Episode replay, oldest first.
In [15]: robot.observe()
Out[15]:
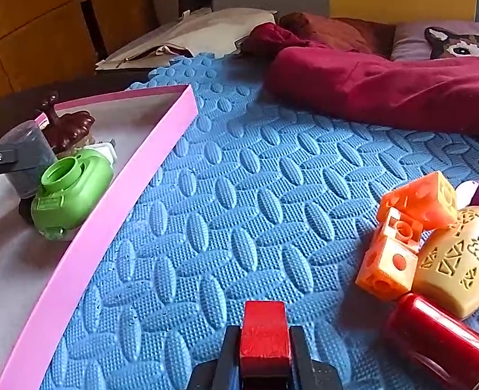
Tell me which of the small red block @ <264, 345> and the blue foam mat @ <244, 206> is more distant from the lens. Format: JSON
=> {"answer": "blue foam mat"}
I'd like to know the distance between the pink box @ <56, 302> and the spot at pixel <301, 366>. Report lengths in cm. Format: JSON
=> {"answer_cm": 12.7}
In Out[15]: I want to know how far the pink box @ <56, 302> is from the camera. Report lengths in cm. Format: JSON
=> {"answer_cm": 14.4}
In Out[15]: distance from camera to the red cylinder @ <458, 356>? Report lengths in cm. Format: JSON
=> {"answer_cm": 9.3}
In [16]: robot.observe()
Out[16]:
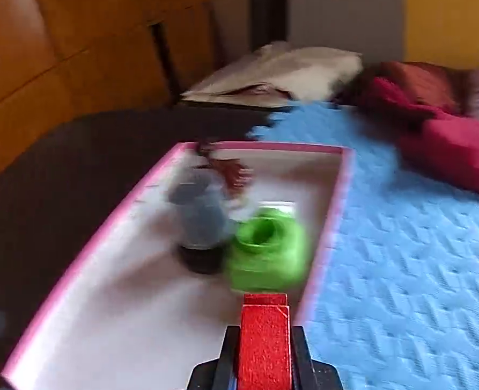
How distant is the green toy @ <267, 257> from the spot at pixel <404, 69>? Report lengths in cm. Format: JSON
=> {"answer_cm": 48.7}
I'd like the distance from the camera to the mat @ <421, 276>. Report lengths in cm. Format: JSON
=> {"answer_cm": 20.2}
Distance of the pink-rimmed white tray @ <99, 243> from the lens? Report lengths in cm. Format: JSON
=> {"answer_cm": 27.1}
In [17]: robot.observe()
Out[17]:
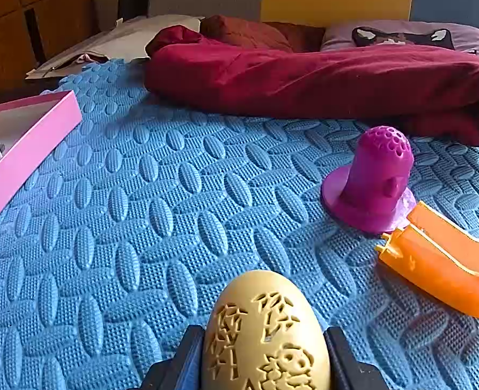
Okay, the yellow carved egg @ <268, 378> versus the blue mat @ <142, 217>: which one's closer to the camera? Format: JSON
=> {"answer": "yellow carved egg"}
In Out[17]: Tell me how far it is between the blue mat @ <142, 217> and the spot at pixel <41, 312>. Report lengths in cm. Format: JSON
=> {"answer_cm": 7.5}
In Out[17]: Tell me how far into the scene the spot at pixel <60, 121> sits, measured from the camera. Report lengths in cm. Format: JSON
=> {"answer_cm": 24.0}
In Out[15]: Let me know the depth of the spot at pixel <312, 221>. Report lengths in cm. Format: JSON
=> {"answer_cm": 18.3}
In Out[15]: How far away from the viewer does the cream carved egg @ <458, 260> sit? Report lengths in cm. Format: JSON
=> {"answer_cm": 11.9}
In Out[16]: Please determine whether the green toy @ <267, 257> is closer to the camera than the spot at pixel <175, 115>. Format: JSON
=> {"answer": true}
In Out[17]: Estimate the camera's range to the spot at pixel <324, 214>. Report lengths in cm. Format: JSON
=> {"answer_cm": 17.1}
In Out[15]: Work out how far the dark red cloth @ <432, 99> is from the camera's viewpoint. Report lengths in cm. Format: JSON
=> {"answer_cm": 22.0}
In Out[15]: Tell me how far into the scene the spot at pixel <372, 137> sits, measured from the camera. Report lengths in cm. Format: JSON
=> {"answer_cm": 23.7}
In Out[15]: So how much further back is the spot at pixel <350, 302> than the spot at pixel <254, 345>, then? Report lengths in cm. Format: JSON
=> {"answer_cm": 4.6}
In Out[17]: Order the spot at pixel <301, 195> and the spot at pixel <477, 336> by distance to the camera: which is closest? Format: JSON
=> {"answer": "spot at pixel <477, 336>"}
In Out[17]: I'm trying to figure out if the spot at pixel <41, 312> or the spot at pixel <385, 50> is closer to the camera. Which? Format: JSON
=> {"answer": "spot at pixel <41, 312>"}
